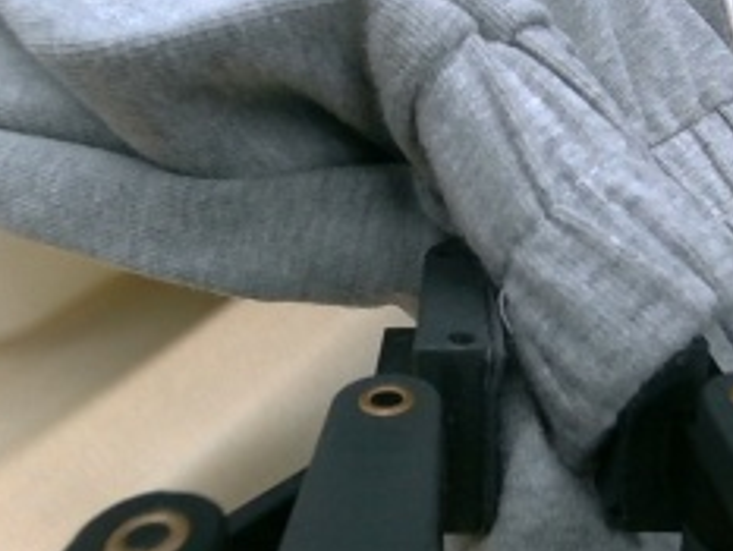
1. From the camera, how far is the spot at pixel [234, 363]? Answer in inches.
10.4 in.
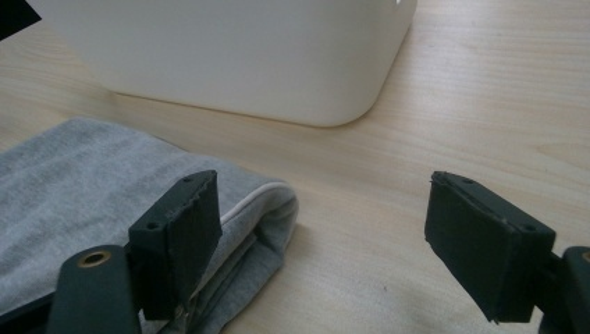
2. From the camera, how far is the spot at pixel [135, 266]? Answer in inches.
2.6 in.
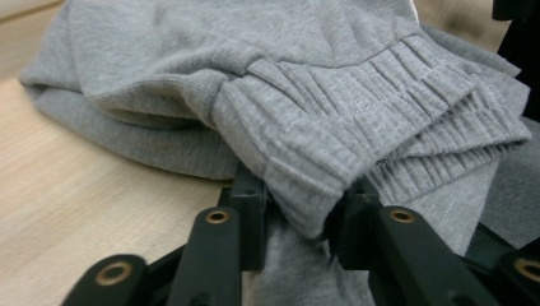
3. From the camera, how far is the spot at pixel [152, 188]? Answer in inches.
4.3 in.
